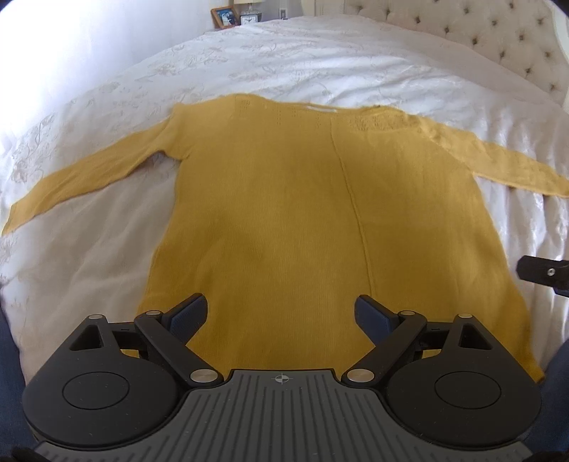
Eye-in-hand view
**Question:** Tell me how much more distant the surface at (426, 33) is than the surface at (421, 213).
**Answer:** 52.7 cm

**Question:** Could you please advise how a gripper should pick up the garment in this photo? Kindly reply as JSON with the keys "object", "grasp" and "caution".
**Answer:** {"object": "mustard-yellow garment", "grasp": "pinch a fold or edge of the fabric gently between the fingers", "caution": "lift slowly so the fabric isn't stretched or snagged, and avoid pinching the bedding underneath"}

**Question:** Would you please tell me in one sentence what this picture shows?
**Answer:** A mustard-yellow long-sleeved garment is spread out on a white bedspread, with a black gripper in the foreground.

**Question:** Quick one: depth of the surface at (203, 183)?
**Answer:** 28.5 cm

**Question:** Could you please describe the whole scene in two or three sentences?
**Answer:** A mustard-yellow garment lies spread out on a bed with a white, textured cover, its sleeves stretched out to both sides. A cream tufted headboard is partly visible at the top right, and a few small items can be seen at the top edge. The dark jaws of a gripper reach in from the bottom of the view.

